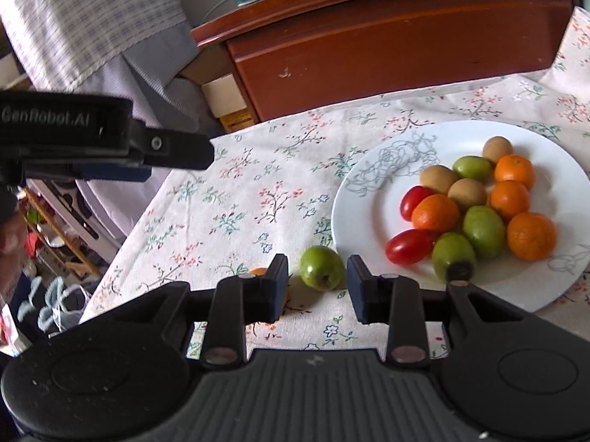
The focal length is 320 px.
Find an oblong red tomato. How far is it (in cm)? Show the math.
Position in the image: (417, 194)
Edge pixels: (401, 215), (425, 187)
Apparent size = √((425 − 401)² + (215 − 187)²) = 37 px
Real size ≈ 2.7 cm
Depth = focal length × real size / apparent size = 320 × 2.7 / 37 = 23.4 cm
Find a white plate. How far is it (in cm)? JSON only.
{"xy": [366, 217], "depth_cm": 23.9}
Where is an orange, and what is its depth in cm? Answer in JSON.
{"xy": [531, 232], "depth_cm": 15.4}
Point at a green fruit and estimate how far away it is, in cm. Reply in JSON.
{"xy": [483, 226], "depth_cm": 17.3}
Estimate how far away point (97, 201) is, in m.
0.607
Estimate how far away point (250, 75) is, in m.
0.389
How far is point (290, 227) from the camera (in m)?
0.270
